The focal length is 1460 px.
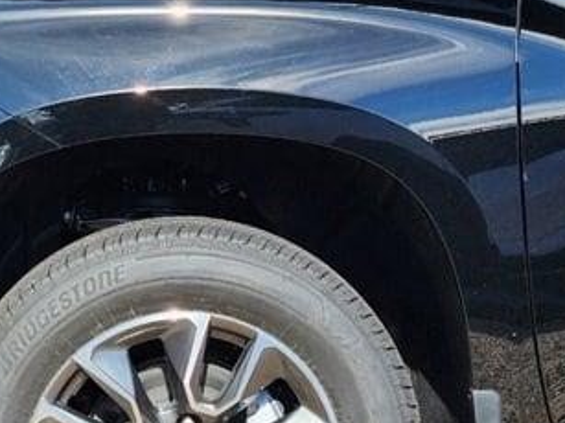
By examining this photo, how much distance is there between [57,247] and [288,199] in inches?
20.7

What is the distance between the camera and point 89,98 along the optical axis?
110 inches

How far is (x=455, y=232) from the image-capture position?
2862 mm

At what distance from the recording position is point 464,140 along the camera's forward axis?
2845mm

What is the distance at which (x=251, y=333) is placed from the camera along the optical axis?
9.41 feet

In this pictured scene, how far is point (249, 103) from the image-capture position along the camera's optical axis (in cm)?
281

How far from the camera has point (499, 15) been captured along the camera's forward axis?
2.90 meters

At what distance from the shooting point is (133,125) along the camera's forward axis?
2.81 meters

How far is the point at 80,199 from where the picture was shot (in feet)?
10.4

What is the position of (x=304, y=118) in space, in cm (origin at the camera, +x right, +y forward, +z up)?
(4, 282, 18)

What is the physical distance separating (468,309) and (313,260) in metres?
0.32

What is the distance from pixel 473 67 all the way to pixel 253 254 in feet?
1.82

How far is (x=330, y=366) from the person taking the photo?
284 centimetres

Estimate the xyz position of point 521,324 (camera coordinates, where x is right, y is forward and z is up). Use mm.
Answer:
(466, 2893, -222)

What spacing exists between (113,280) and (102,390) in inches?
10.2

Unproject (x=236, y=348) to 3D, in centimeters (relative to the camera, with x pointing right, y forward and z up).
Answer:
(-9, 297, -28)

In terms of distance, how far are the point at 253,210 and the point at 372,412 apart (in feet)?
2.11

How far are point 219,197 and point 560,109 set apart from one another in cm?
80
